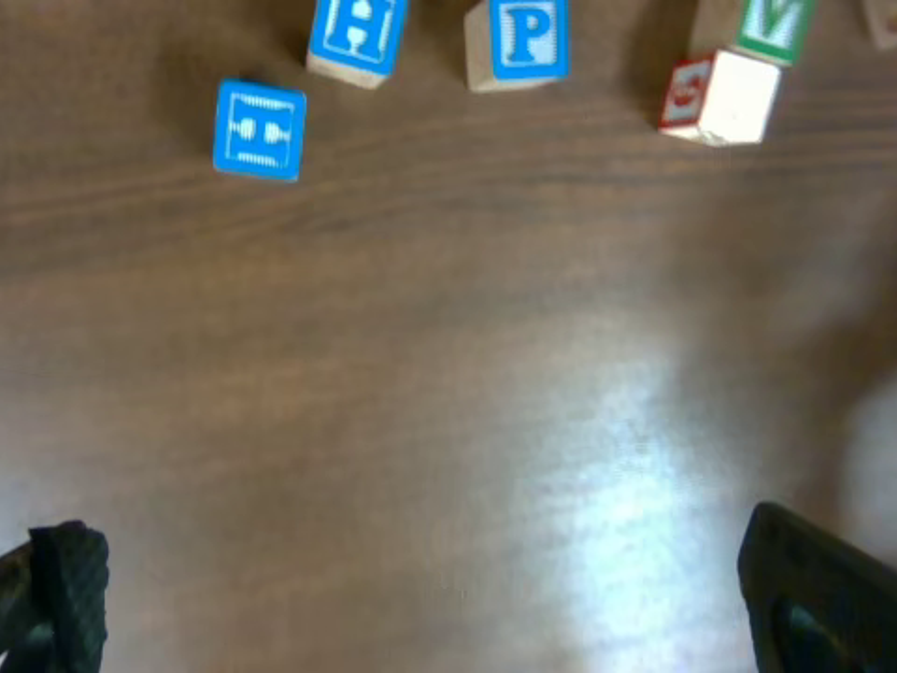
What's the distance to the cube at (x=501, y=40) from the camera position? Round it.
22cm
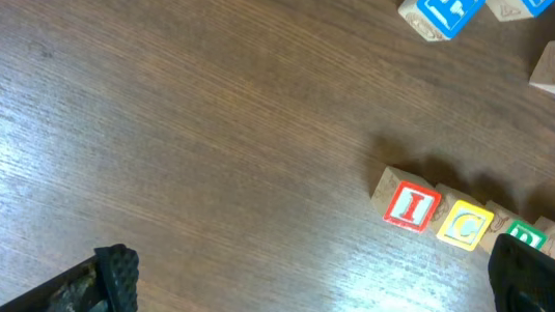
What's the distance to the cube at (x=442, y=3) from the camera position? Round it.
19cm
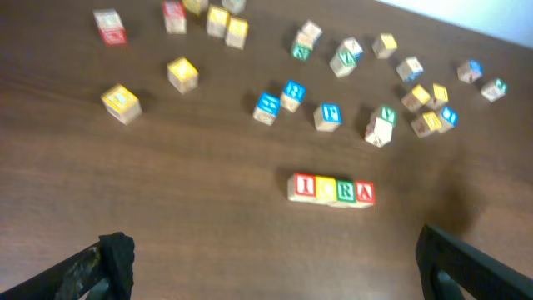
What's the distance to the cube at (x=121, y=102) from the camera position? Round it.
34cm
